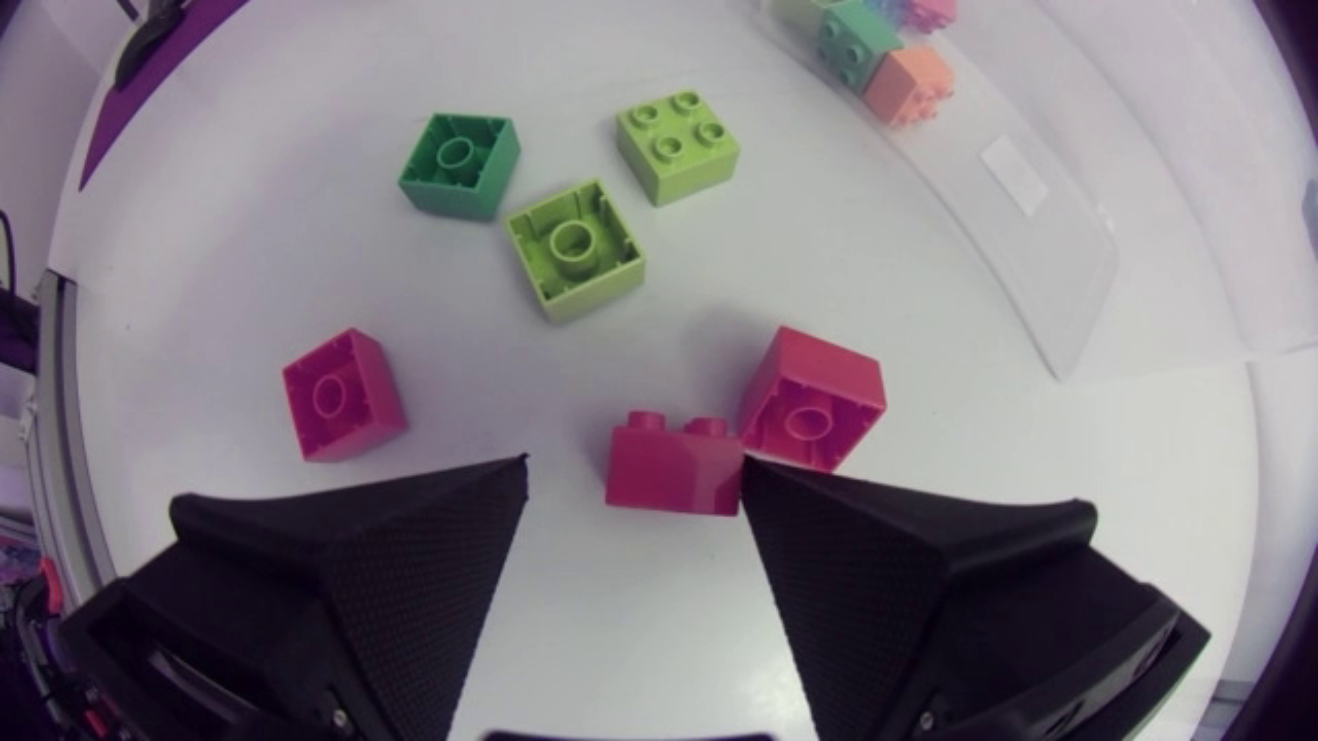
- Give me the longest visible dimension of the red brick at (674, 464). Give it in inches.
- 1.2 inches.
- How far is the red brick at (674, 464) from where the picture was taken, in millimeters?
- 106 millimeters.
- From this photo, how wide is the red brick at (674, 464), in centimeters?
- 2.0 centimeters.
